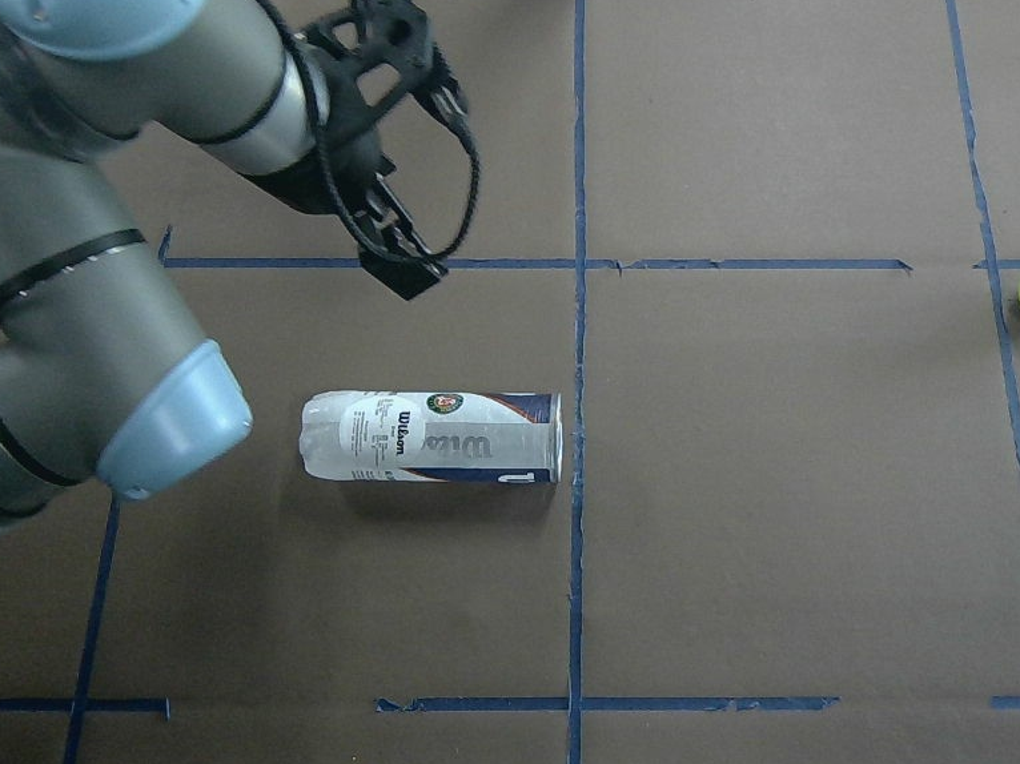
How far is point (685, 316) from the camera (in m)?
0.88
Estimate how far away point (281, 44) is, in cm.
46.1
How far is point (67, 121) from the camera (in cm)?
40.8
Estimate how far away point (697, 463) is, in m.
0.83
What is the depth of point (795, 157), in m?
0.94
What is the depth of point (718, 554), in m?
0.80
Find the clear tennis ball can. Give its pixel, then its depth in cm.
(346, 434), 76.2 cm
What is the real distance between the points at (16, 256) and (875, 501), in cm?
66.5
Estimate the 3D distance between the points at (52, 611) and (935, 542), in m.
0.75
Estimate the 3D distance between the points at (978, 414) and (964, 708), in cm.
25.8
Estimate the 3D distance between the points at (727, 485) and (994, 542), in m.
0.23
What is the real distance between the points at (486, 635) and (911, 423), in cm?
42.0
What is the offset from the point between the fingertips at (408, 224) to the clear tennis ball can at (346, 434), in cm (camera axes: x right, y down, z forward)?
-6.8, 15.8, 8.9
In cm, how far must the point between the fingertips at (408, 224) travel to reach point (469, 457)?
21.1
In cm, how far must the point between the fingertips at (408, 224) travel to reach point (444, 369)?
21.3
